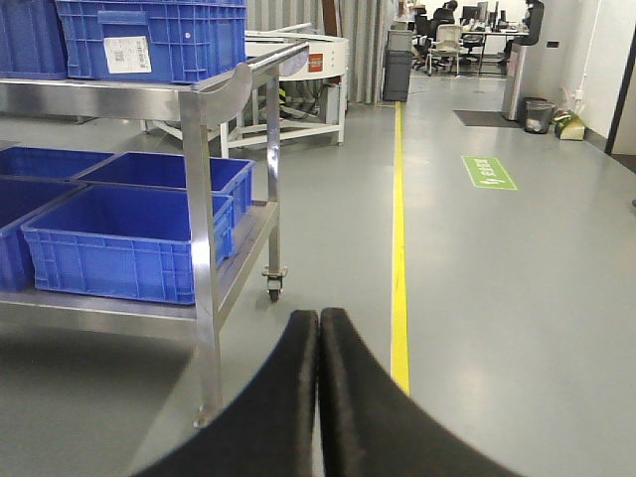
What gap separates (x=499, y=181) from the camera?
3.345 meters

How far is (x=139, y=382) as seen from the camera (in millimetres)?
1465

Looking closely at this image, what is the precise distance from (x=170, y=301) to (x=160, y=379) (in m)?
0.441

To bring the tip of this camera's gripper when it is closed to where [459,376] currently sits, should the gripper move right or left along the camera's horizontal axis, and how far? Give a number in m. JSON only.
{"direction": "right", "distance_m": 0.440}

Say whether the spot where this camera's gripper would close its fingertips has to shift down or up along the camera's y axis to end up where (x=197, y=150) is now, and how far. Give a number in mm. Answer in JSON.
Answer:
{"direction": "up", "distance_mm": 165}

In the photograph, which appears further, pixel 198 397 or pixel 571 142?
pixel 571 142

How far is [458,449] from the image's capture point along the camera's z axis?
65 millimetres

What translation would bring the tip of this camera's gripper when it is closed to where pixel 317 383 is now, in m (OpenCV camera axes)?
(0.000, 0.003, -0.019)

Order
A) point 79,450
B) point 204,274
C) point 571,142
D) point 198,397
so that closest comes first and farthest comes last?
point 204,274
point 79,450
point 198,397
point 571,142

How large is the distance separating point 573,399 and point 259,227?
107.3cm

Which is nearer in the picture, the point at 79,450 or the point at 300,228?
the point at 79,450

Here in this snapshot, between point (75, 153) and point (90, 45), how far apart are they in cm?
75.5

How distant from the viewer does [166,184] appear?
1.706 m

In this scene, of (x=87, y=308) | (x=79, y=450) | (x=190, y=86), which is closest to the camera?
(x=190, y=86)

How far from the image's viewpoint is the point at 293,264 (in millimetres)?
2157

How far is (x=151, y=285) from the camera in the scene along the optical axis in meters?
1.160

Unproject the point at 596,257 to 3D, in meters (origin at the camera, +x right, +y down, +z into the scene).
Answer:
(1.318, 0.171, 2.346)

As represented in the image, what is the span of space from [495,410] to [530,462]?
0.178 meters

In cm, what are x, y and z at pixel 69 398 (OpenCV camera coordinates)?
(-69.6, 49.8, 139.1)

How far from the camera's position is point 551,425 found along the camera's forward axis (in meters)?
1.367

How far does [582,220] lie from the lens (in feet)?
9.095

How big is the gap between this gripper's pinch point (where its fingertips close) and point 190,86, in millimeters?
916

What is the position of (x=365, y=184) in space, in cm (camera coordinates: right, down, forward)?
(30.8, -24.4, 319.0)

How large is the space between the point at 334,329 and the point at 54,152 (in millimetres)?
1883

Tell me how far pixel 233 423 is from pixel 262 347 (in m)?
1.614

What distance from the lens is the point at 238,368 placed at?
153.3 cm

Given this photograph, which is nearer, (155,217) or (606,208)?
(155,217)
